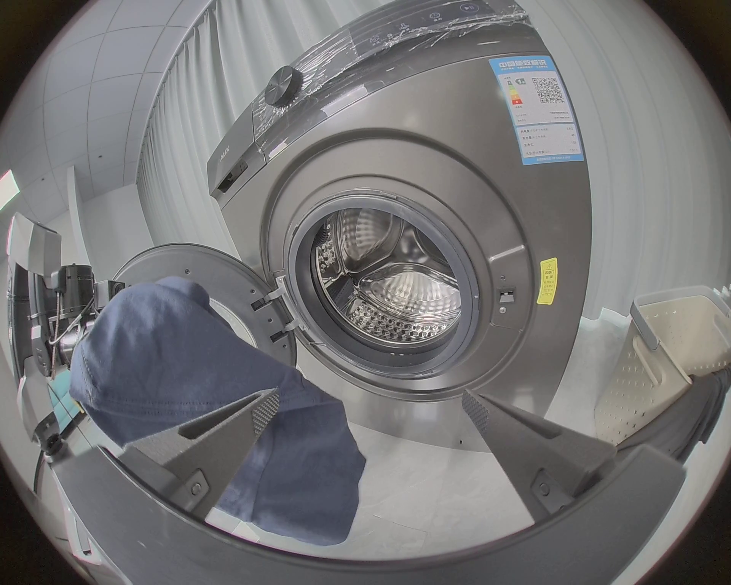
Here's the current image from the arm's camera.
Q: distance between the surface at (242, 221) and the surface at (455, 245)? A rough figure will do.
roughly 38 cm

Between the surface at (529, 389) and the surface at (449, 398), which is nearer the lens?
The surface at (529, 389) is in front.

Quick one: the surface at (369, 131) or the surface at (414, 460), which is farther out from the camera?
The surface at (414, 460) is farther.

